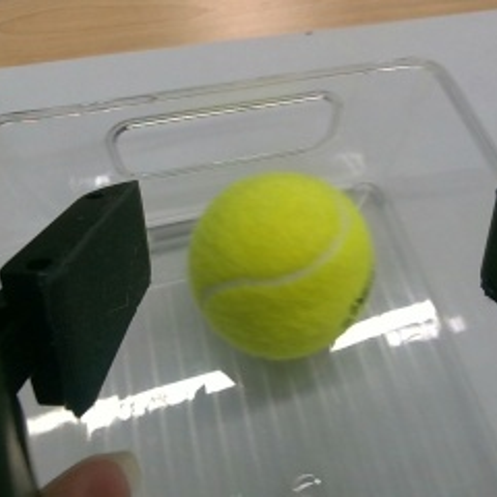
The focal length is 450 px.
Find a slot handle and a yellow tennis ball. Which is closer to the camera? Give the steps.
Slot handle: pixel (224, 131), depth ≈ 23.8 cm
Yellow tennis ball: pixel (282, 266), depth ≈ 13.4 cm
Comparison: 13.4 < 23.8
Answer: yellow tennis ball
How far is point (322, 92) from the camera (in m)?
0.166
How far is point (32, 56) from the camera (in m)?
0.284
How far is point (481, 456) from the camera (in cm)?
16.9
